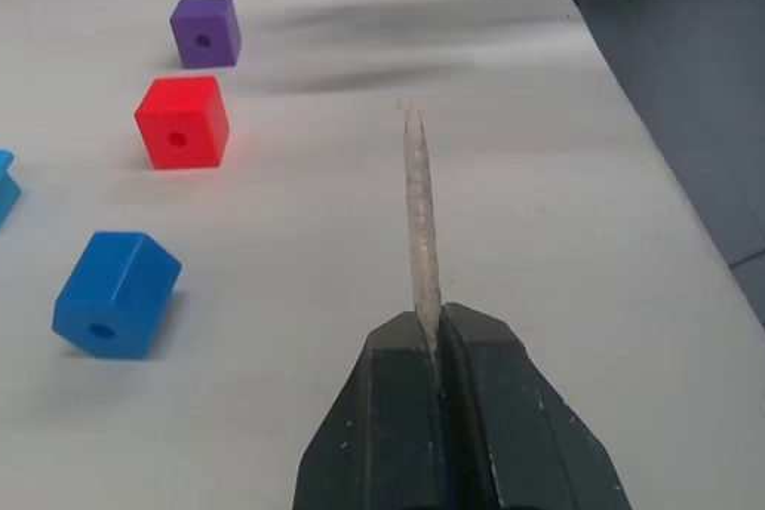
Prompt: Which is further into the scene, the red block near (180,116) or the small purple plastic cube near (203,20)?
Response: The small purple plastic cube.

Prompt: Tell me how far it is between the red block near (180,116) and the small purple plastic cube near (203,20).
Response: Around 9.3 cm.

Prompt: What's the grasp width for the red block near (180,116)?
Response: Around 3.8 cm.

